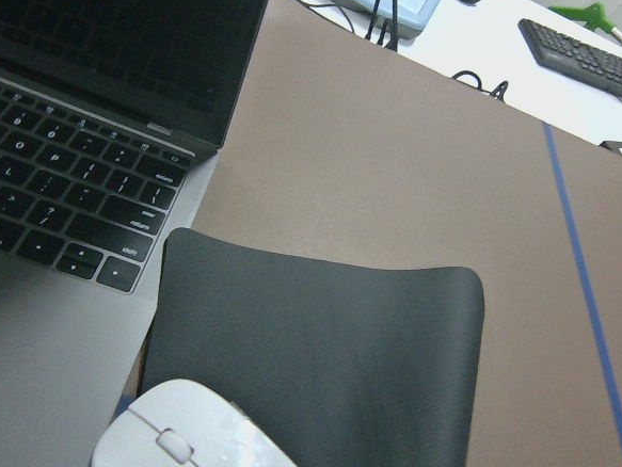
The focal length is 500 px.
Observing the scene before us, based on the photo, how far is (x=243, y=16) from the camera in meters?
0.23

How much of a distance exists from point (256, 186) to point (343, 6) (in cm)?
50.2

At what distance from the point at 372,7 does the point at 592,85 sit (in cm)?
48.0

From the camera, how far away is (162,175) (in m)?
0.29

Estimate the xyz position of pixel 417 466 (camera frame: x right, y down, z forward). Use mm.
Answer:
(53, 116, 247)

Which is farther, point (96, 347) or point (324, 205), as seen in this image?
point (324, 205)

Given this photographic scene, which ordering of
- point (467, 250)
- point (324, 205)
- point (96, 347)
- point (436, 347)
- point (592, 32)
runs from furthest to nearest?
point (592, 32)
point (467, 250)
point (324, 205)
point (436, 347)
point (96, 347)

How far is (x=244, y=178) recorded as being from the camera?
329 mm

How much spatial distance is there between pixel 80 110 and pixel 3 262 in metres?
0.11

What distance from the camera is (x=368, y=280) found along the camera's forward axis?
313 millimetres

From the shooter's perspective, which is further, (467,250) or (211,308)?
(467,250)

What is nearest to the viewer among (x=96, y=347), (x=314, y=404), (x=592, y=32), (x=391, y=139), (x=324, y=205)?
(x=96, y=347)

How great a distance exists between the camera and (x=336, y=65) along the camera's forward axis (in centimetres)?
45.1

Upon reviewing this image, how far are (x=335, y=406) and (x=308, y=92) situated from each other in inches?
10.23

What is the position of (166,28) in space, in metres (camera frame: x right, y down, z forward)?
(-0.070, -0.100, 0.241)

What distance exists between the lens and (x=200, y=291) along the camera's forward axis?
10.34 inches

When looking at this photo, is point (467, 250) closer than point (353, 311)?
No

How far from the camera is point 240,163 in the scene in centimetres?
33.5

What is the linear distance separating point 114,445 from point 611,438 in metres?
0.30

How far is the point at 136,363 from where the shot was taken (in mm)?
233

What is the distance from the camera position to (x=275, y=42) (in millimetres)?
437

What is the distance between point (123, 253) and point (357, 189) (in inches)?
6.93

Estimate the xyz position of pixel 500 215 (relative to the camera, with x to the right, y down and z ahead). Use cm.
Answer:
(15.7, -1.5, 41.0)
